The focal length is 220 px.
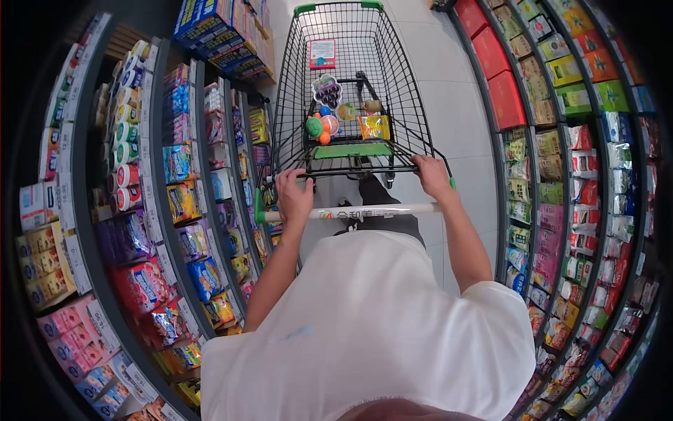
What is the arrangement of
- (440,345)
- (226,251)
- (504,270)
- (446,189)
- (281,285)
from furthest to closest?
(504,270) > (226,251) > (446,189) > (281,285) > (440,345)

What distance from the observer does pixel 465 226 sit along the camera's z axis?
409mm

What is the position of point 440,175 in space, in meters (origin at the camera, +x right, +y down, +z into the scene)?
(0.241, -0.101, 0.469)

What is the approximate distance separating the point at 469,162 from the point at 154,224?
1559 millimetres

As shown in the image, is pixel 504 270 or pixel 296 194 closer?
pixel 296 194

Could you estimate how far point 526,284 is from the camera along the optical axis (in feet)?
3.330

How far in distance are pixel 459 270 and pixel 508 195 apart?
1.223 metres

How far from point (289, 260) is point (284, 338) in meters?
0.215

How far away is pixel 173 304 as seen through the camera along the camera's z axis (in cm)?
39.0

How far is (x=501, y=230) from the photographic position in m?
1.270

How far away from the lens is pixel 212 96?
0.667m

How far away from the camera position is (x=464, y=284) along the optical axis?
1.256 ft

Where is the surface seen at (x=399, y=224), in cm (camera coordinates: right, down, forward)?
(18.4, 2.0, 66.0)

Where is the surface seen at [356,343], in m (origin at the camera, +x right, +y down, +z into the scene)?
(0.016, 0.124, 0.188)

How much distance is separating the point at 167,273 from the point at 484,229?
5.526ft

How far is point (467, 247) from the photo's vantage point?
390mm

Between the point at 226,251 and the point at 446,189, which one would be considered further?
the point at 226,251

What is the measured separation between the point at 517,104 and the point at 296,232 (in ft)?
4.708

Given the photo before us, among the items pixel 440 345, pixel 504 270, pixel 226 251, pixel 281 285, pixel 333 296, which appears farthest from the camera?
pixel 504 270

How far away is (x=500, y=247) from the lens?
4.229 ft

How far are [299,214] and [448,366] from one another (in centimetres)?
39.1

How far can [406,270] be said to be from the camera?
1.068ft
